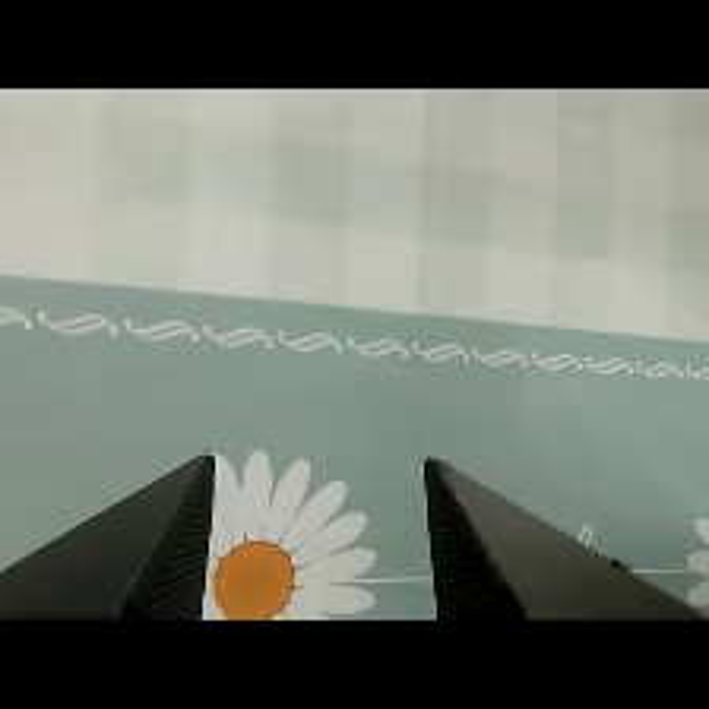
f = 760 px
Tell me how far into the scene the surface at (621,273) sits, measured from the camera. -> 41.7 centimetres
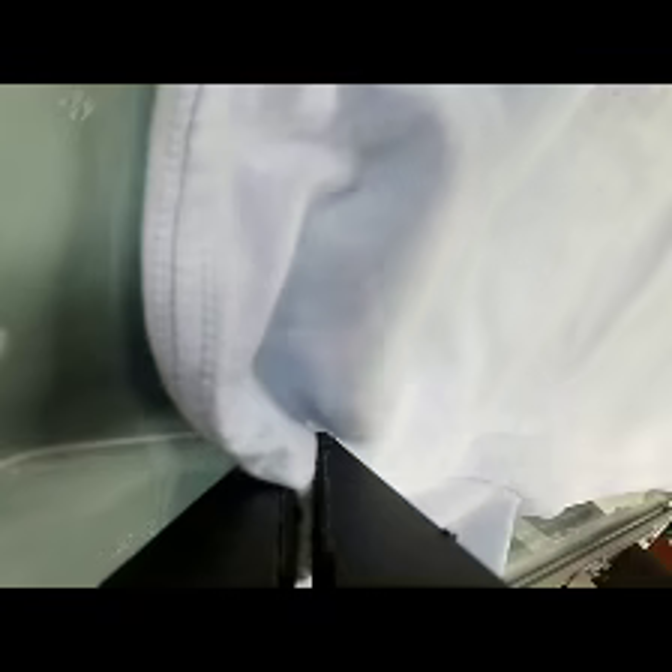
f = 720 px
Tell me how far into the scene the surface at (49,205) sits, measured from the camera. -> 10.3 centimetres
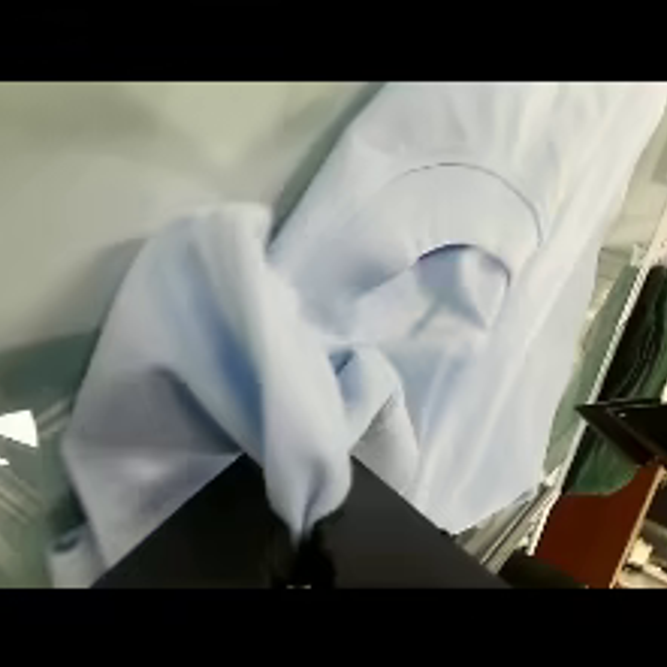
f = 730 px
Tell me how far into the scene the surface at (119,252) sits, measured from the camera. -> 15.7 centimetres
